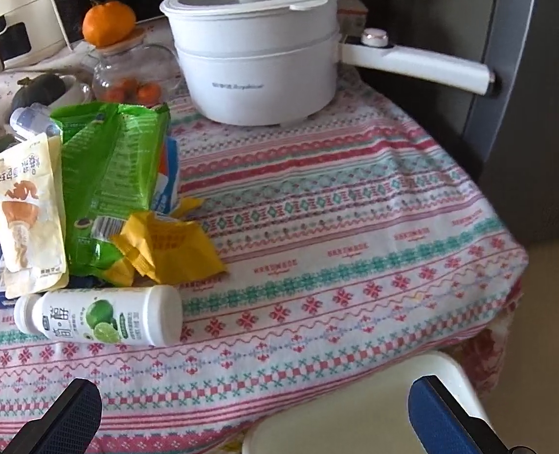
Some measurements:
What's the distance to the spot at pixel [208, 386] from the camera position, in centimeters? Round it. The camera is 27cm from the spot at pixel [208, 386].
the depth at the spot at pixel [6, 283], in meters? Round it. It's about 0.30m away.
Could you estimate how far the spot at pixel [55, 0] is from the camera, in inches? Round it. Its depth is about 18in.
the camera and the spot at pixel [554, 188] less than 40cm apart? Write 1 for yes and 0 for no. 0
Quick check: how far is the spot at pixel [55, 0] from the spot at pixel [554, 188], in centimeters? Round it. My estimate is 95cm.
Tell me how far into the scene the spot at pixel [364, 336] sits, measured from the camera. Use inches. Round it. Roughly 11in from the viewpoint.
